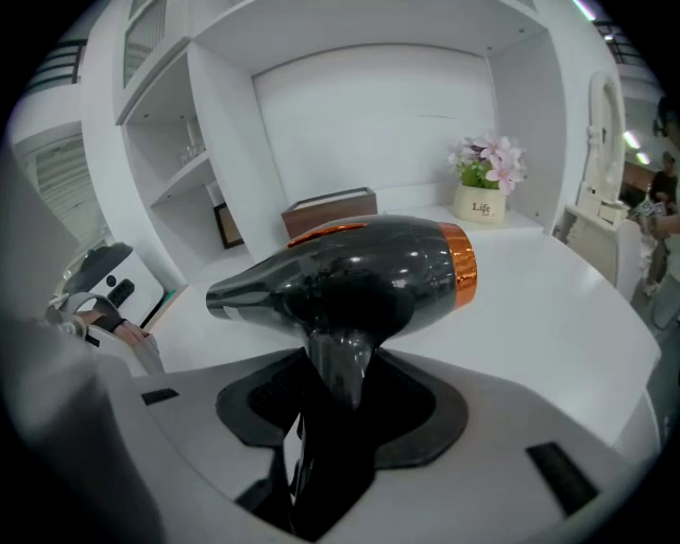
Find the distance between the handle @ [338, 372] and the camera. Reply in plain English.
The camera is 7.9 centimeters from the handle @ [338, 372].

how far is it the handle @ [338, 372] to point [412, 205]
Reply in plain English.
I get 48.9 centimeters.

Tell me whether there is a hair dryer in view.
Yes, there is a black hair dryer in view.

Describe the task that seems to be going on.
A gripper seems to be picking up or moving a hair dryer at a white desk.

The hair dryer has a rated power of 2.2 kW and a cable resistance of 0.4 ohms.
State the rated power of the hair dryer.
The hair dryer's rated power is 2.2 kW.

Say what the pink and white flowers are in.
The flowers are in a cream-coloured pot with writing on it.

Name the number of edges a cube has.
Twelve edges

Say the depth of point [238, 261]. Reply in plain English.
Close to 39.6 centimeters.

